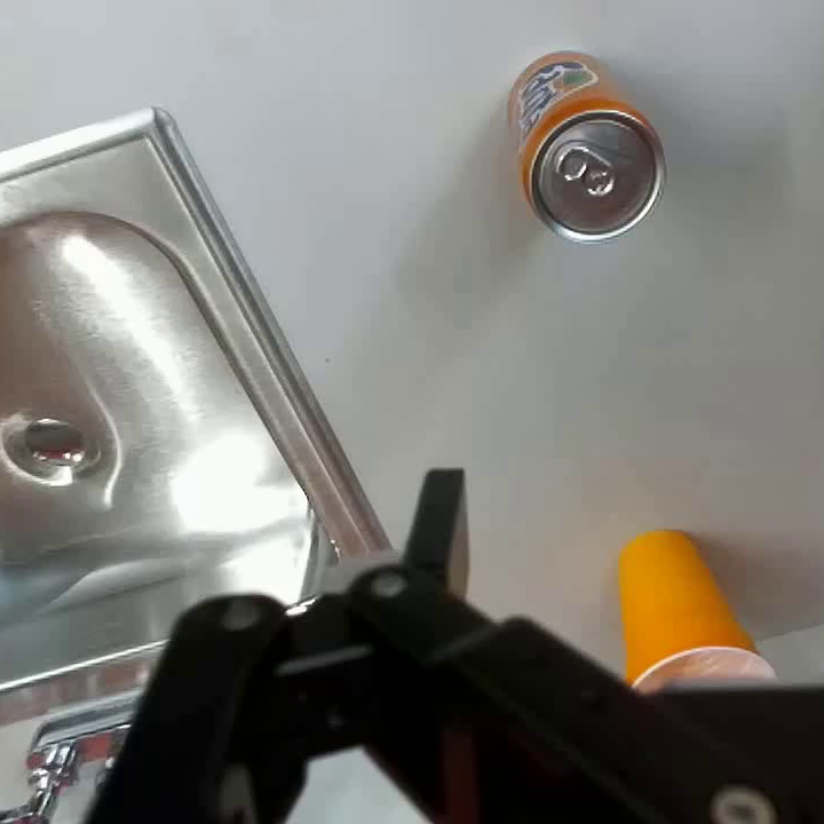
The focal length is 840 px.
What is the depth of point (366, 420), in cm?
50.6
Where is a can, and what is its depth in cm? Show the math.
Pixel: (589, 152)
Endpoints: (525, 192), (630, 104)
Size in the image = √((630 − 525)² + (192 − 104)²) = 137 px
Physical size ≈ 5.2 cm
Depth = focal length × physical size ÷ size in the image = 840 × 5.2 ÷ 137 = 31.9 cm
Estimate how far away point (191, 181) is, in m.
0.414
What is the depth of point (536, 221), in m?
0.444
